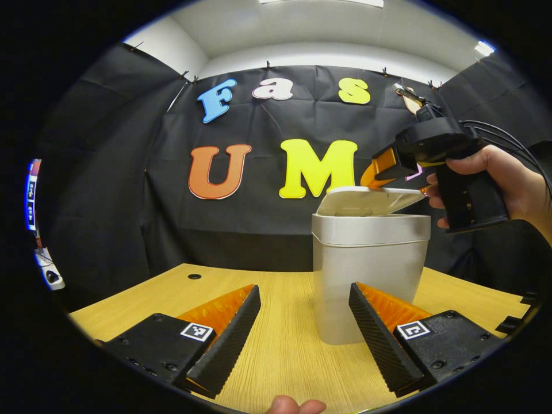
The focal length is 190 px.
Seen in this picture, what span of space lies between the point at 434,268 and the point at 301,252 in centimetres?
65.8

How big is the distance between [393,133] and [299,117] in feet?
1.527

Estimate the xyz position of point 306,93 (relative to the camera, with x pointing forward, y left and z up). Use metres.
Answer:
(0.783, -0.131, 0.677)

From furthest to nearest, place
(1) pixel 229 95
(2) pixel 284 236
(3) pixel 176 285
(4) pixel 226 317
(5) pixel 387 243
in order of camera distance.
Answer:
(1) pixel 229 95 → (2) pixel 284 236 → (3) pixel 176 285 → (5) pixel 387 243 → (4) pixel 226 317

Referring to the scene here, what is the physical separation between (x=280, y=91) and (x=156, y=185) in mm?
807

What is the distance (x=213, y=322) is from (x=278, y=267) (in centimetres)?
63.8

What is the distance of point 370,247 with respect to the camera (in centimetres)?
20.6

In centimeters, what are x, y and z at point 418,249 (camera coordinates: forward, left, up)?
(20.1, -20.3, -7.1)

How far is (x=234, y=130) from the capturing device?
0.784 meters

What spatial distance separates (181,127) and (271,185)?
605 millimetres

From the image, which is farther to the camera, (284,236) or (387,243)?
(284,236)

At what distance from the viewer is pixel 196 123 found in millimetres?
789

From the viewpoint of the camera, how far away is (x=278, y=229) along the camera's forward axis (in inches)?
27.71

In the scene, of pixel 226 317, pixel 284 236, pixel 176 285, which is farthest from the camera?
pixel 284 236

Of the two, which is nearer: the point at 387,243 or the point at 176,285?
the point at 387,243

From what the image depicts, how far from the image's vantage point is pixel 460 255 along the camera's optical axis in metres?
0.492

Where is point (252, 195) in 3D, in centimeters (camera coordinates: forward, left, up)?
(73.9, 9.5, 5.1)

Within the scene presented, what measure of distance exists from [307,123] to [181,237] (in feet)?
2.675

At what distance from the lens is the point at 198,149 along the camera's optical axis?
0.772m

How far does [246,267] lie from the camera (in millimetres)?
706

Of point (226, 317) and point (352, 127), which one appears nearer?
point (226, 317)

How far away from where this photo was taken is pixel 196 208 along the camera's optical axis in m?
0.743

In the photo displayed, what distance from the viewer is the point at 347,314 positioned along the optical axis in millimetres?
218
